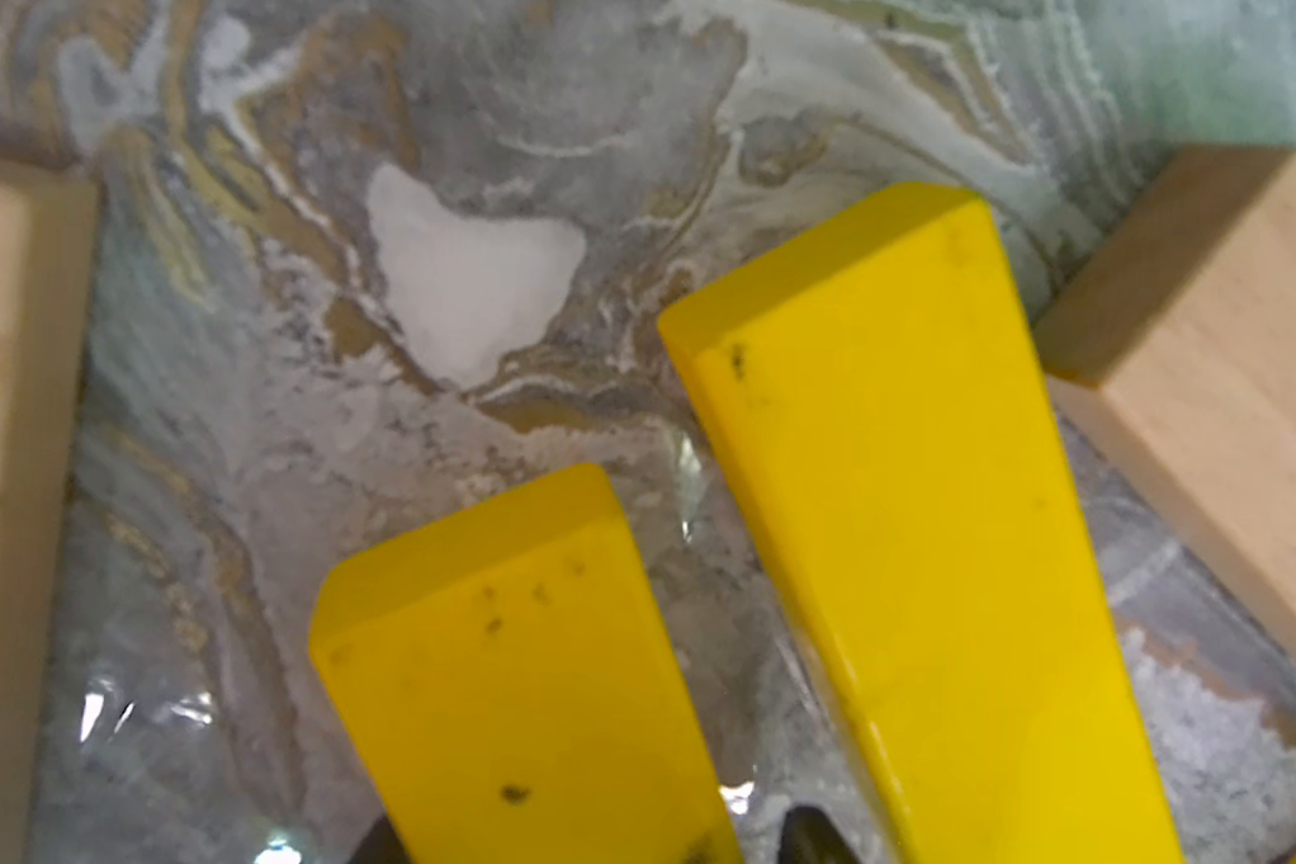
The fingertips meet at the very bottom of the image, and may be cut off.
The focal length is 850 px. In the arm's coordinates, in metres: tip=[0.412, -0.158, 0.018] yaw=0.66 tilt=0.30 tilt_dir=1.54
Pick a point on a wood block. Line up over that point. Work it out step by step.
Wood block: pixel (1249, 366)
Spot straight below the gripper: (602, 848)
Error right in the picture ≈ 0.063 m
Error up in the picture ≈ 0.052 m
Picture right, in the arm's axes = (cos(yaw), sin(yaw)) = (cos(0.66), sin(0.66)) = (0.790, 0.613)
Picture up, in the arm's axes = (-sin(yaw), cos(yaw)) = (-0.613, 0.790)
Move = error right * picture right + error up * picture up = 0.063 * (0.790, 0.613) + 0.052 * (-0.613, 0.790) = (0.018, 0.080) m
Target = tip + move = (0.412, -0.158) + (0.018, 0.080) = (0.430, -0.078) m
Distance to move = sqrt(0.018^2 + 0.080^2) = 0.082 m
Already lined up (within 0.02 m)? 0.082 >= 0.02, so no
